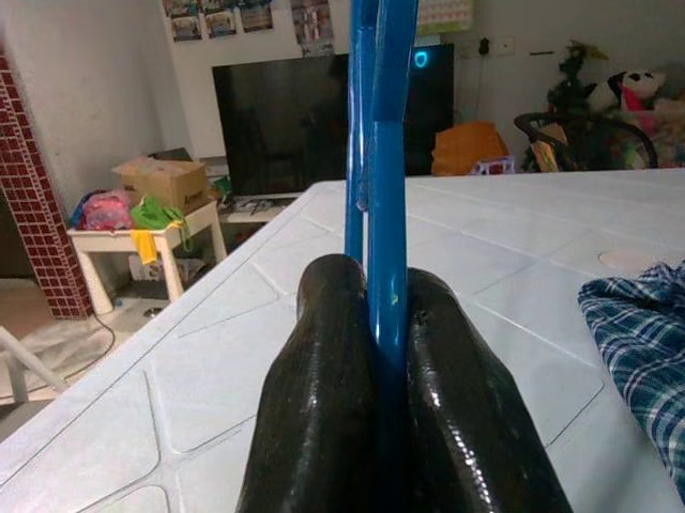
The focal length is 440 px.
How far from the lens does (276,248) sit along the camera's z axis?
47.8 cm

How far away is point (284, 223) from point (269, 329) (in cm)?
27.3

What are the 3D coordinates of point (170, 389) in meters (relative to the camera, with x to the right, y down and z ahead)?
(-0.103, 0.079, 0.253)

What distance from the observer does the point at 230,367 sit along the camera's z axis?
271 millimetres

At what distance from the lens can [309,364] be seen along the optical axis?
63 mm

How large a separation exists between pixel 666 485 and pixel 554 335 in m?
0.110

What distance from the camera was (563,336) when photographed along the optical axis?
0.271 m

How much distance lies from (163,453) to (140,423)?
30 mm

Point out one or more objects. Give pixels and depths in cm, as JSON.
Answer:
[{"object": "blue bar", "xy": [381, 160], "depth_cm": 7.7}]

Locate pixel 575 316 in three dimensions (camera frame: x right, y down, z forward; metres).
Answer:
(0.153, 0.041, 0.289)

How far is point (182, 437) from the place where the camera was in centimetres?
21.6

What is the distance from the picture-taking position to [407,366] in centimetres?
6.6

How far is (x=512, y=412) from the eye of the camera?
0.197 ft

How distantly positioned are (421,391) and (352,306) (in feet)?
0.057

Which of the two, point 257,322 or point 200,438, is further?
point 257,322

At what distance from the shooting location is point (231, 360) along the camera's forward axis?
0.278m

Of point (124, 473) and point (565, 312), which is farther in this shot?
point (565, 312)

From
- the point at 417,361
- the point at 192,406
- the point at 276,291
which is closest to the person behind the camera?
the point at 417,361
